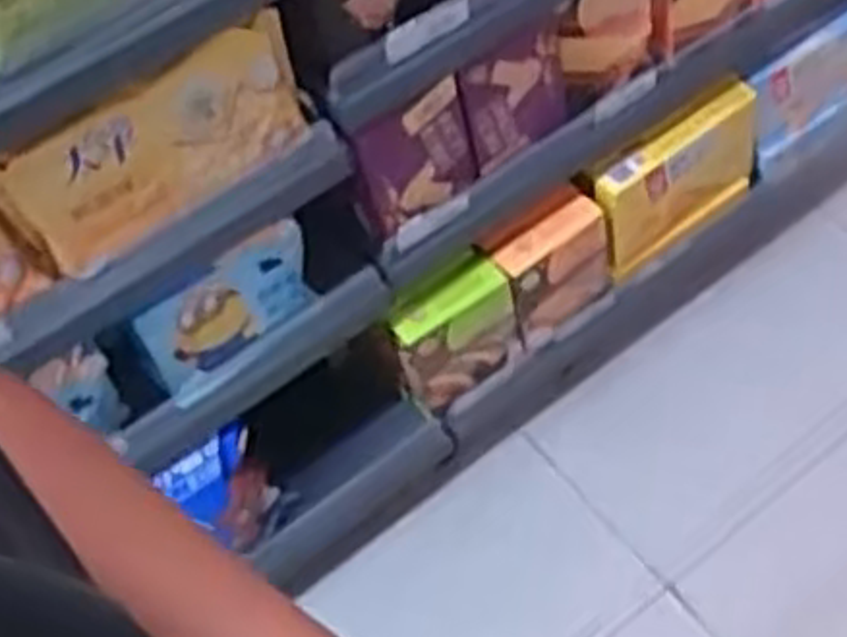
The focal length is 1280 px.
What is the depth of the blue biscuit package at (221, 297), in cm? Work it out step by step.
Opposite edges: (144, 367), (304, 253)
True span ≈ 20.3 cm
Span in the image = √((304 - 144)² + (367 - 253)²) = 196 px
Distance from the camera = focal length × true span / span in the image = 1280 × 20.3 / 196 = 132.6 cm
